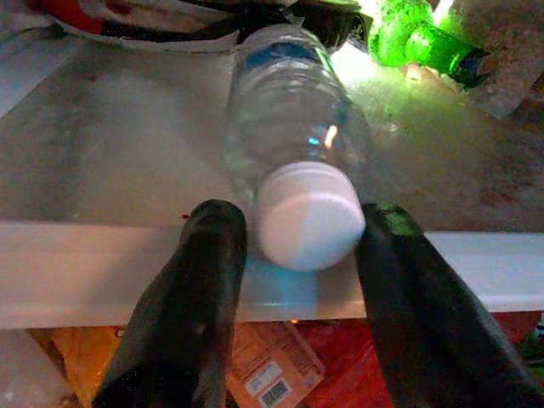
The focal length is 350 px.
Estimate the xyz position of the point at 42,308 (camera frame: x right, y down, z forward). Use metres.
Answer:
(-0.063, 0.028, 0.092)

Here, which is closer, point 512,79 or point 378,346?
point 378,346

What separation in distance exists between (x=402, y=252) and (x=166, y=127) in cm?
15.7

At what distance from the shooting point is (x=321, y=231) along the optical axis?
3.46 inches

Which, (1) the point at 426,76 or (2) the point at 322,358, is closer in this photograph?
(2) the point at 322,358

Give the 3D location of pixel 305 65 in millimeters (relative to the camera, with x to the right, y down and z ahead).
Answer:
(13, -61, 154)

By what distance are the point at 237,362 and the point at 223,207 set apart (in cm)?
18.7

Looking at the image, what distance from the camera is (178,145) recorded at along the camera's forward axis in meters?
0.180

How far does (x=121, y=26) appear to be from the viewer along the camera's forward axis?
241mm

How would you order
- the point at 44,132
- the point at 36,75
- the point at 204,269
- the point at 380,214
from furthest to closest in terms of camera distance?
the point at 36,75 → the point at 44,132 → the point at 380,214 → the point at 204,269

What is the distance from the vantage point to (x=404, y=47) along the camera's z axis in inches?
12.86

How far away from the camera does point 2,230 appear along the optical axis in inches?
4.15

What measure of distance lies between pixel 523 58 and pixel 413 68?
86 mm

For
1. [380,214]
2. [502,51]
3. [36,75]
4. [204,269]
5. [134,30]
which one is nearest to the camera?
[204,269]

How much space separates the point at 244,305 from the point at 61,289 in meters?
0.051

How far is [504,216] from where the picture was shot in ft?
0.617

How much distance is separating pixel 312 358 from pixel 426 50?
28.0cm

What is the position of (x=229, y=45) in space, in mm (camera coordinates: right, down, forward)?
(-35, -120, 262)

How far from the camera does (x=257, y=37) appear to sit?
204 mm

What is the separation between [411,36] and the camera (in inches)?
12.54

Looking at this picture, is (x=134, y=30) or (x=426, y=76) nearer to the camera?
(x=134, y=30)

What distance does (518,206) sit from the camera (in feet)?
0.654

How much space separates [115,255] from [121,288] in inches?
0.46
